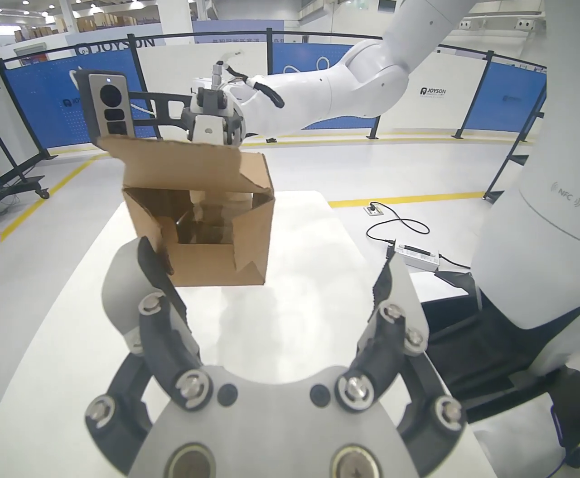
The power adapter @ column 415, row 253 appears at a camera distance of four feet.
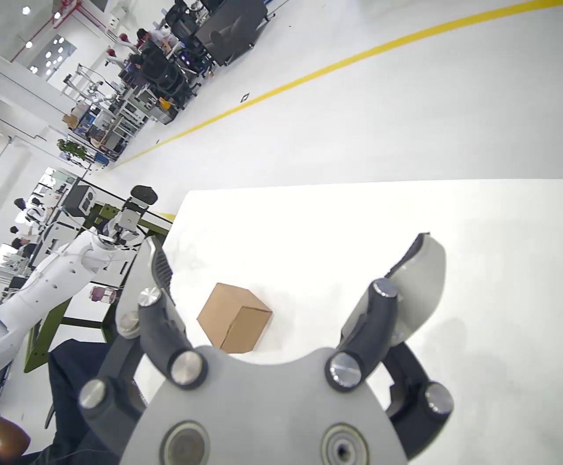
The surface at column 283, row 356 appears at a camera distance of one foot.
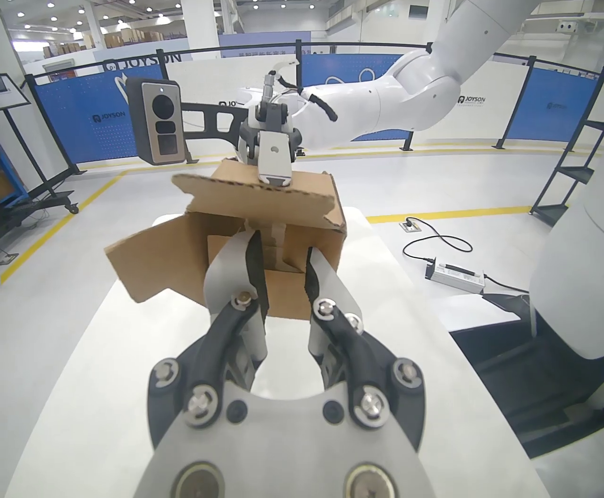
The surface at column 46, row 164 appears at a camera distance of eight feet.
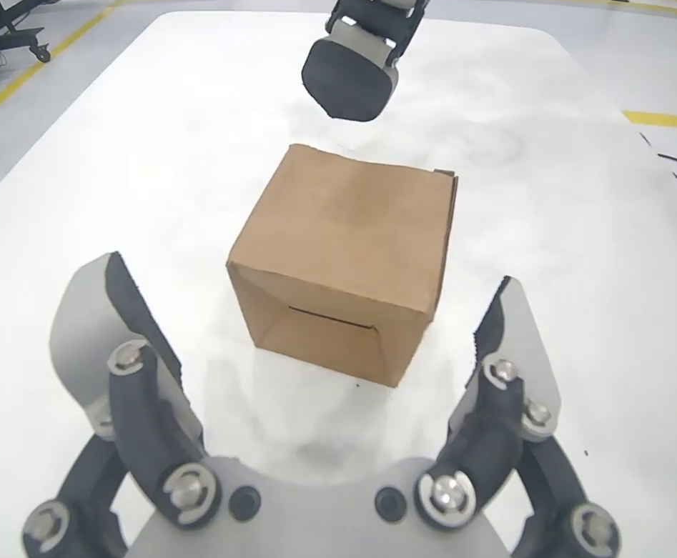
The surface at column 517, row 186 appears at a camera distance of one foot.
